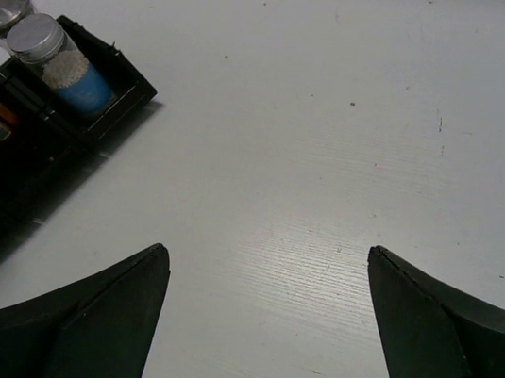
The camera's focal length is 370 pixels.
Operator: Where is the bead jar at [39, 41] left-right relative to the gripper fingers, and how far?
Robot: left by 25.9 centimetres
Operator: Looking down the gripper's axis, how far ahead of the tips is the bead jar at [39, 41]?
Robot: 30.9 centimetres
